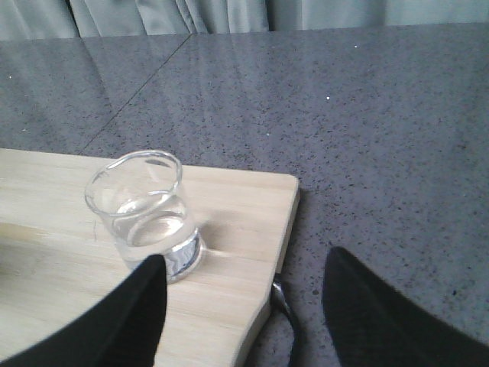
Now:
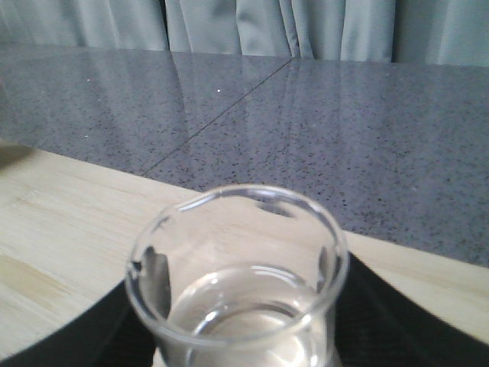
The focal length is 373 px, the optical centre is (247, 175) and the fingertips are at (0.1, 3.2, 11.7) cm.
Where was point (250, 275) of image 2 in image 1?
[148, 197]
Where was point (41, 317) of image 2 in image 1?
[35, 249]
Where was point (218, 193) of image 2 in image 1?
[127, 156]
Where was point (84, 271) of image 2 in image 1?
[54, 220]
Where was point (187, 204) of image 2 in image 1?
[111, 164]
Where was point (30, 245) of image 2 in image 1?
[11, 213]
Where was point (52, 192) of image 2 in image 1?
[14, 177]
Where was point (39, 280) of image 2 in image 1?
[26, 231]
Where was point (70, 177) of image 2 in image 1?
[23, 164]
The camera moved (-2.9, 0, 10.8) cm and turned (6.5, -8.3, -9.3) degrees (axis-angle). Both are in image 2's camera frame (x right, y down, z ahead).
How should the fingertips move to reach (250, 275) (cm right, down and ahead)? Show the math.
Match in image 1: (148, 197)
Lens distortion: small
Without the rotation = (148, 197) rotated by (-6.5, 8.3, 9.3) degrees = (198, 227)
Parallax in x = 198 - 250 = -52 px
Pixels from centre = 198 - 247 = -49 px
Depth = (focal length * move right - pixels from centre * move ahead) / parallax = (373 * (-2.9) - (-49) * 10.8) / (-52) = (-1081.7 - (-529.2)) / (-52) = -552.5 / (-52) = 10.6 cm
Right of the camera = (x - centre x) * depth / focal length = (250 - 247) * 10.6 / 373 = 0.1 cm
Down from the camera = (y - centre y) * depth / focal length = (275 - 175) * 10.6 / 373 = 2.8 cm
Offset = (right, down, depth) - fingertips = (0.1, 2.8, 10.6) - (0.1, 3.2, 11.7) = (0.0, -0.4, -1.1) cm
Between the fingers? yes
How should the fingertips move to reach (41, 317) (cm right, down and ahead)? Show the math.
Match in image 1: (35, 249)
Lens distortion: small
Without the rotation = (35, 249) rotated by (-6.5, 8.3, 9.3) degrees = (86, 257)
Parallax in y = 257 - 317 = -60 px
Pixels from centre = 257 - 175 = 82 px
Depth = (focal length * move down - pixels from centre * move ahead) / parallax = (373 * 0 - 82 * 10.8) / (-60) = (0 - 885.6) / (-60) = -885.6 / (-60) = 14.8 cm
Right of the camera = (x - centre x) * depth / focal length = (41 - 247) * 14.8 / 373 = -8.2 cm
Down from the camera = (y - centre y) * depth / focal length = (317 - 175) * 14.8 / 373 = 5.6 cm
Offset = (right, down, depth) - fingertips = (-8.2, 5.6, 14.8) - (0.1, 3.2, 11.7) = (-8.3, 2.4, 3.1) cm
Between the fingers? no
